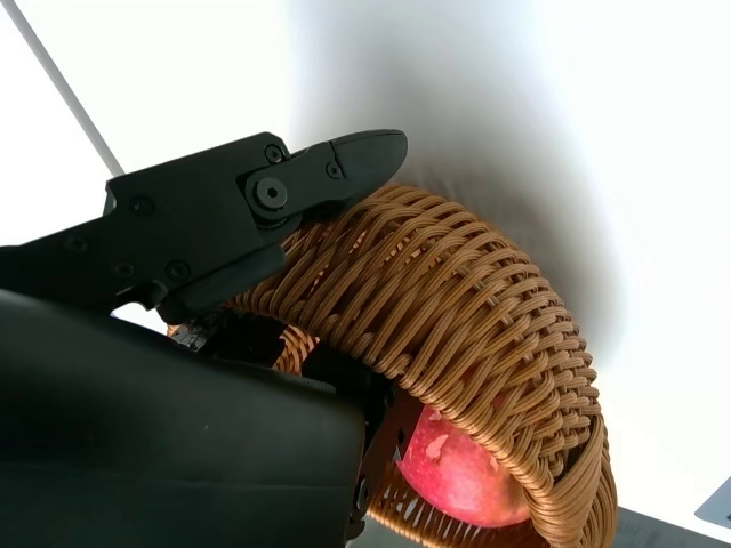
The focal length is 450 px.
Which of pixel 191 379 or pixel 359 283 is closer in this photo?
pixel 191 379

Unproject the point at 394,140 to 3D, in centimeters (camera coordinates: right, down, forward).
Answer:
(0.6, -3.3, 11.0)

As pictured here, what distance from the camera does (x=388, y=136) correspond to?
109 mm

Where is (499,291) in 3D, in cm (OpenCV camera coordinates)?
(3.5, 0.4, 12.1)

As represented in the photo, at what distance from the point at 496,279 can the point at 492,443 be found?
0.140 feet

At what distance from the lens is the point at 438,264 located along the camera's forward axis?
11.9 centimetres

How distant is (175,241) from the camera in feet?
0.259

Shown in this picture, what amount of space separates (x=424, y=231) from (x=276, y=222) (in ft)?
0.145

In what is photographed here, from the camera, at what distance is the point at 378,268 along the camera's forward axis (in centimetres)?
11.6

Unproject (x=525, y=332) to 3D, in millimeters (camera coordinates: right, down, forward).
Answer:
(42, 15, 122)

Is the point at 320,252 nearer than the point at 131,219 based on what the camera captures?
No

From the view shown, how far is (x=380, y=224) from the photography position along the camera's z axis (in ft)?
0.390

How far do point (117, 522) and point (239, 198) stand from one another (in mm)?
56

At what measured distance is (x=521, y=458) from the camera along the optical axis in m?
0.117

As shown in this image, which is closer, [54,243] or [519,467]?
[54,243]

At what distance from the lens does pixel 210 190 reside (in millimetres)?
84

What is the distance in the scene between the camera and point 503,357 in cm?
11.7

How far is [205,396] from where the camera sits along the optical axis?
0.218 feet
